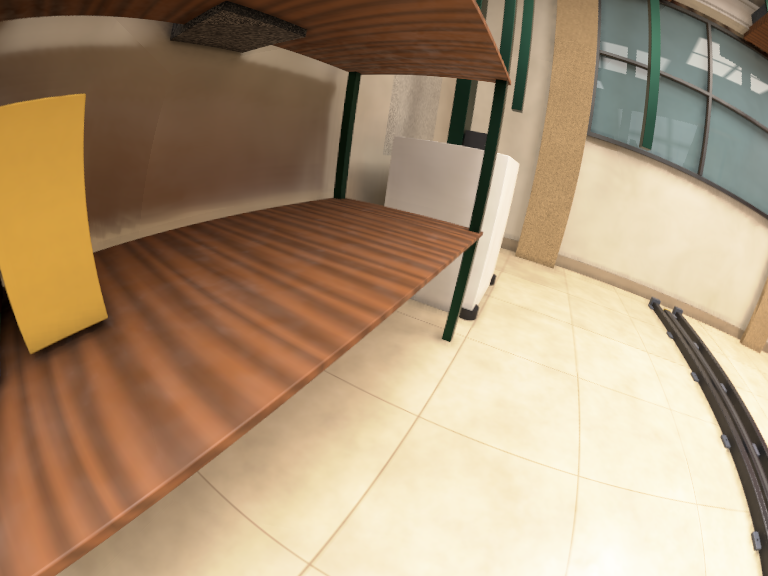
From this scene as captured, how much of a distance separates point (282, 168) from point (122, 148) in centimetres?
47.1

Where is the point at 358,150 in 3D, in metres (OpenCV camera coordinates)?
(-0.098, -0.526, 1.123)

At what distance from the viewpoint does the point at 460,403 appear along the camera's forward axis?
2.331 ft

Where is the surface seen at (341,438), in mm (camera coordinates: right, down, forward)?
(-85, 302, 577)

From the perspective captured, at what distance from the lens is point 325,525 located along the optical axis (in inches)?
15.78

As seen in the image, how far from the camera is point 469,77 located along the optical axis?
0.683m

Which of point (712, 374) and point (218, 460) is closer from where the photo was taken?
point (218, 460)

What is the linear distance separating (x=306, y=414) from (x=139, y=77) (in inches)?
30.62

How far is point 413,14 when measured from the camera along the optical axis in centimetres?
36.6

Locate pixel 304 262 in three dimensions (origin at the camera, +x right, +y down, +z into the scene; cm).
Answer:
(-11.9, -3.8, 45.9)

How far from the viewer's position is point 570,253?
1.895 metres

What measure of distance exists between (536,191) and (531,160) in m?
0.247

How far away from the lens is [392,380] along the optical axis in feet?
2.499

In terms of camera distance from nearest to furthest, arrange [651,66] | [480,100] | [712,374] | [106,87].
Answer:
1. [106,87]
2. [712,374]
3. [651,66]
4. [480,100]

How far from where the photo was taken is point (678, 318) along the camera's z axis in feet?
4.562

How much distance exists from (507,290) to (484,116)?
1286 millimetres

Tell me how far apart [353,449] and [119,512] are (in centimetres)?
50.3

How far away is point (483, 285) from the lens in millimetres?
1179

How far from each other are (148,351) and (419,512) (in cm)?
48.1

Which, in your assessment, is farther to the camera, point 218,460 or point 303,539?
point 218,460

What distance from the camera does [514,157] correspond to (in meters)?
1.877

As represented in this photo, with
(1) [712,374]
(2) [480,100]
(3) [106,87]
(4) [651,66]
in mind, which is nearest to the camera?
(3) [106,87]

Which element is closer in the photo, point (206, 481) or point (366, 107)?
point (206, 481)
